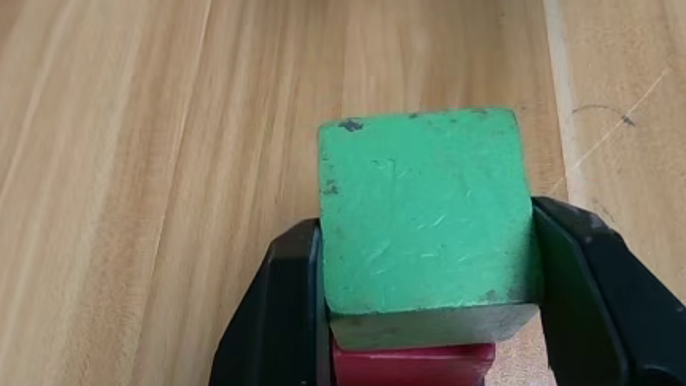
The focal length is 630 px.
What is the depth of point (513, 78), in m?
0.242
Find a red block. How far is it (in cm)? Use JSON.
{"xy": [434, 369], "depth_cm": 16.3}
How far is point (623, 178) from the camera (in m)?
0.221
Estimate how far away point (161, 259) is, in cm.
20.7
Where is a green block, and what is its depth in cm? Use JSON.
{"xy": [431, 254], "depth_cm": 11.8}
